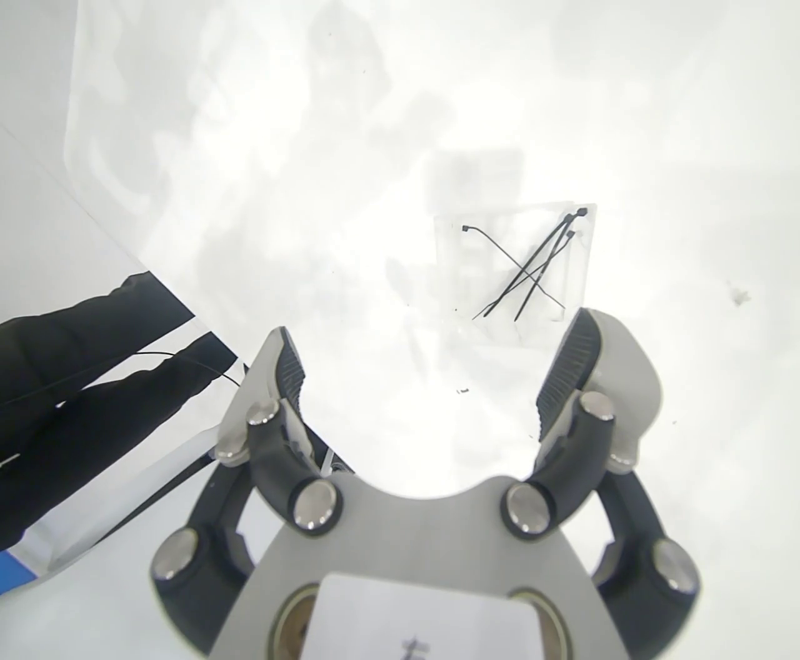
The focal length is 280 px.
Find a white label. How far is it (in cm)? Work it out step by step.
Pixel: (362, 617)
Endpoints: (312, 616), (537, 616)
Apparent size = 537 - 312 = 225 px
True size ≈ 3.4 cm
Depth = focal length * true size / apparent size = 280 * 3.4 / 225 = 4.2 cm
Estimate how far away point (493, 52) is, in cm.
17.0
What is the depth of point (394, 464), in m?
0.328
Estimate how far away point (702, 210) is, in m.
0.169
